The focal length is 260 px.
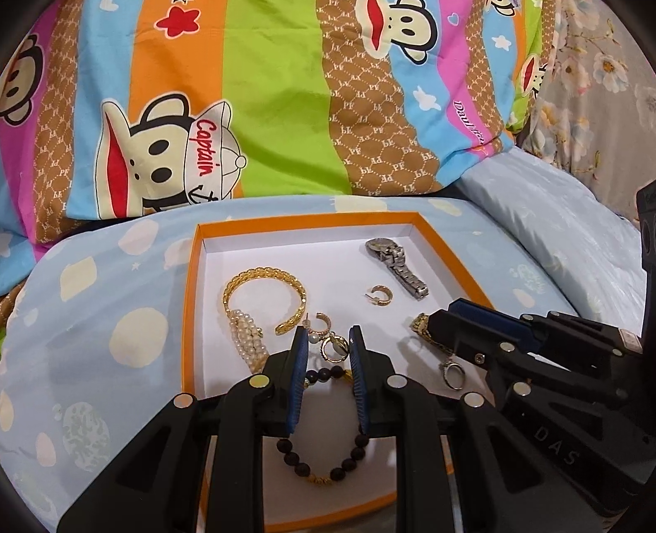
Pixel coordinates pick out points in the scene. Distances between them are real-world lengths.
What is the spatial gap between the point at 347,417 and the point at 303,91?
1.189 feet

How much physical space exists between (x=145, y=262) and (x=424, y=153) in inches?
14.64

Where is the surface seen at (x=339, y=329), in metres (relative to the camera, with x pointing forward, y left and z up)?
(0.171, -0.008, -0.043)

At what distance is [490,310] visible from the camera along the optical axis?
0.116 m

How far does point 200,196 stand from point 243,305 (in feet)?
0.564

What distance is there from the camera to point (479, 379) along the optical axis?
0.149 m

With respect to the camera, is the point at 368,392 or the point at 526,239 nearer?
the point at 368,392

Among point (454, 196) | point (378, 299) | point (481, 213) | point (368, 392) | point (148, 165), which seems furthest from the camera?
point (454, 196)

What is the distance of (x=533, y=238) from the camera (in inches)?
10.33

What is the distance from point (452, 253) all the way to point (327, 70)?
0.313 m

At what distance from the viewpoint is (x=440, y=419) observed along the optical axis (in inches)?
2.51

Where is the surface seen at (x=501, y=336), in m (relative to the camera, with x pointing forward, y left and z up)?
(0.095, -0.080, -0.032)

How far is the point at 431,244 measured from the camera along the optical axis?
0.741ft

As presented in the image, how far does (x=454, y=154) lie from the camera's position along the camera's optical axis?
36.1 centimetres

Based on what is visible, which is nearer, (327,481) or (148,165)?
(327,481)

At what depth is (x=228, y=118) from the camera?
0.868 ft

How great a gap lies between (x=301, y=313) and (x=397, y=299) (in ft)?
0.252

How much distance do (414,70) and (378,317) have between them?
0.469m

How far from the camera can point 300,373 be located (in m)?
0.093

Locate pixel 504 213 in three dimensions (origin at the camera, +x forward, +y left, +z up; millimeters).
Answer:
(299, -256, 77)

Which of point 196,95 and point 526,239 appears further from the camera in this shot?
point 526,239

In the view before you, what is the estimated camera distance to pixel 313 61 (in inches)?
10.99

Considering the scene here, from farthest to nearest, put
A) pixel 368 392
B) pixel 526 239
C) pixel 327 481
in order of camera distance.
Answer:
pixel 526 239 → pixel 327 481 → pixel 368 392
